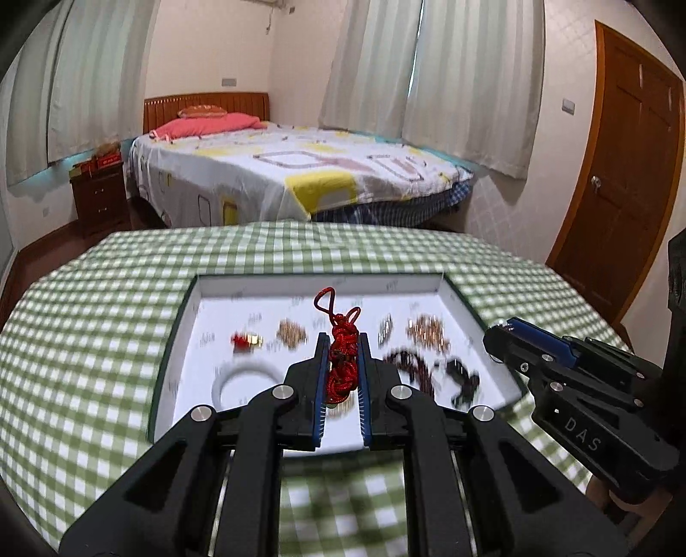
What depth does the camera see the point at x=182, y=138 at?
138.2 cm
Do you think the bed at x=299, y=180 or the small red charm at x=244, y=340 is closer to the camera?
the small red charm
Taking the point at x=342, y=389 as the reference, how far behind it is the point at x=483, y=176 in depth?
133.7 cm
